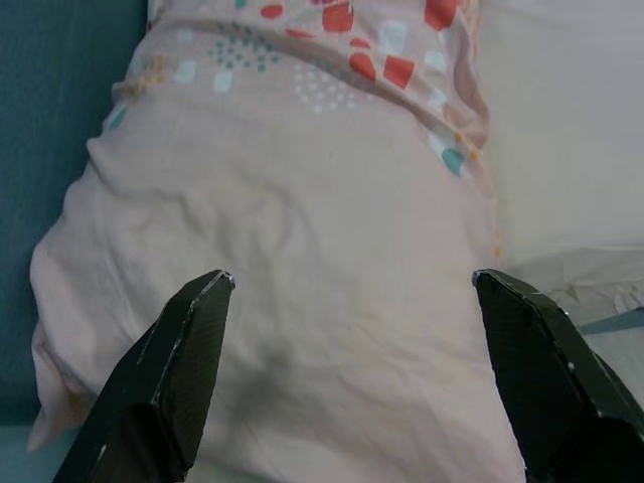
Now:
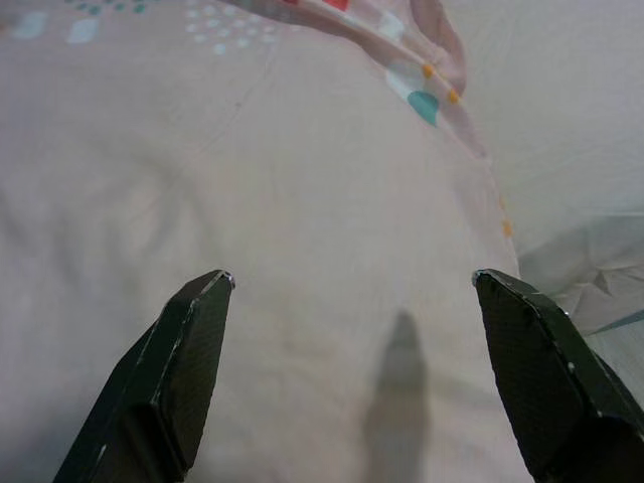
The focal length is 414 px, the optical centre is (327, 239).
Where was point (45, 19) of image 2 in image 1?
[195, 67]
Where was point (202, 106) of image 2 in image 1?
[307, 154]
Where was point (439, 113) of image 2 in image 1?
[462, 166]
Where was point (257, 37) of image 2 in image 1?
[343, 102]
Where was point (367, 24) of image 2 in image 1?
[420, 97]
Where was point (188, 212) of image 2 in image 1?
[299, 227]
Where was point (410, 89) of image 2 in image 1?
[444, 146]
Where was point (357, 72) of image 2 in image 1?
[409, 135]
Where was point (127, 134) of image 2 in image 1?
[259, 169]
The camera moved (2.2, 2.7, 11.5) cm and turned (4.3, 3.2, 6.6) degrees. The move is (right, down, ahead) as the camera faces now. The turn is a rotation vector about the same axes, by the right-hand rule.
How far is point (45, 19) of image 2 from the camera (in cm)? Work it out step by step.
Match in image 1: (195, 67)
Lens distortion: small
With the camera's turn undone = (195, 67) rotated by (-4.3, -3.2, -6.6) degrees = (156, 117)
Shift in x = 156 - 45 = 111 px
Pixels from centre = 156 - 327 = -171 px
Depth = (focal length * move right - pixels from centre * move ahead) / shift = (414 * 2.2 - (-171) * 11.5) / 111 = (910.8 - (-1966.5)) / 111 = 2877.3 / 111 = 25.9 cm
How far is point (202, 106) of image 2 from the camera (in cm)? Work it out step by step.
Match in image 1: (307, 154)
Lens distortion: small
With the camera's turn undone = (307, 154) rotated by (-4.3, -3.2, -6.6) degrees = (276, 190)
Shift in y = 190 - 106 = 84 px
Pixels from centre = 190 - 239 = -49 px
Depth = (focal length * move down - pixels from centre * move ahead) / shift = (414 * 2.7 - (-49) * 11.5) / 84 = (1117.8 - (-563.5)) / 84 = 1681.3 / 84 = 20.0 cm
